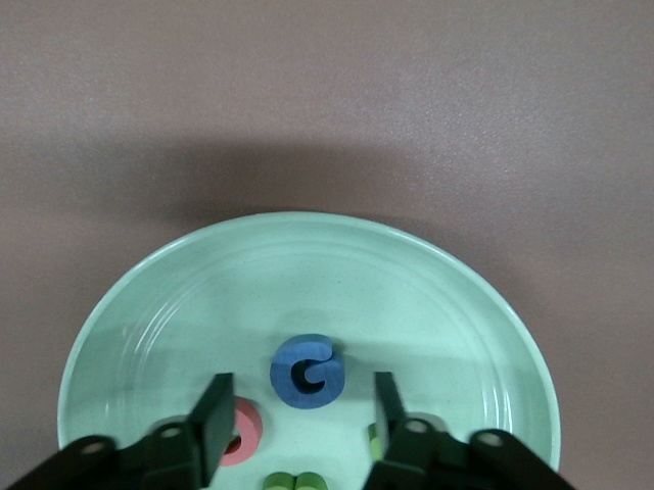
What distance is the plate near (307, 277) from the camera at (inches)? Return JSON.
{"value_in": 6}
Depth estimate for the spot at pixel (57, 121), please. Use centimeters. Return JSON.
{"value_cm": 16}
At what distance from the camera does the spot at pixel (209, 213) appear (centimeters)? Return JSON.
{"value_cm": 16}
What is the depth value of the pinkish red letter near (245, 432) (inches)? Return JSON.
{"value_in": 7}
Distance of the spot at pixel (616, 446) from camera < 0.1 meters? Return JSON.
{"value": false}
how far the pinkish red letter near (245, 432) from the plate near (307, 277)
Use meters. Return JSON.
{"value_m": 0.08}
